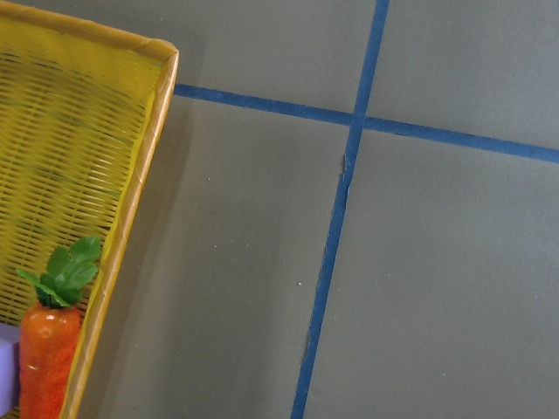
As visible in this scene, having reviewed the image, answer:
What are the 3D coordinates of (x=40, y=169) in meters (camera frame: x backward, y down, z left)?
(-0.346, -0.033, 0.206)

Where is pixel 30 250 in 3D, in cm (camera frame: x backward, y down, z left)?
(-34.7, 3.7, 21.6)

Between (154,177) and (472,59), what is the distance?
27.9 cm

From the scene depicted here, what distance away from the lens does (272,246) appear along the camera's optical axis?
33.8 cm

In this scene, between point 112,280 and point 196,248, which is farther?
point 196,248

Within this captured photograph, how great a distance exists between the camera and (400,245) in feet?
1.08

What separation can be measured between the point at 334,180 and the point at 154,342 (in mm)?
207

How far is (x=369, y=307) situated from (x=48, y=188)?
29.0cm

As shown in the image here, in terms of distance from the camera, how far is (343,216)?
1.093ft

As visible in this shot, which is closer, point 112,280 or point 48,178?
point 112,280

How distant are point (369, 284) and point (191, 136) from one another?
7.59 inches

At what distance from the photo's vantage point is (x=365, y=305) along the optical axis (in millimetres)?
332

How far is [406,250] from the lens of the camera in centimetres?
32.9

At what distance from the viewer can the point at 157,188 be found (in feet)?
1.13

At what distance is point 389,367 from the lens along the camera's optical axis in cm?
33.1

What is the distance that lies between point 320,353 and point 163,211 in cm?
17.8

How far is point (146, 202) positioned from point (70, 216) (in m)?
0.07

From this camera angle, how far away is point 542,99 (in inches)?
12.51

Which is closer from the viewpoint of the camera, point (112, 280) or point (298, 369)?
point (112, 280)

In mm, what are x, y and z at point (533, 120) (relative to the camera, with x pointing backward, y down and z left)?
(-319, -70, -200)

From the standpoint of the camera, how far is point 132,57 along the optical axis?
0.29m
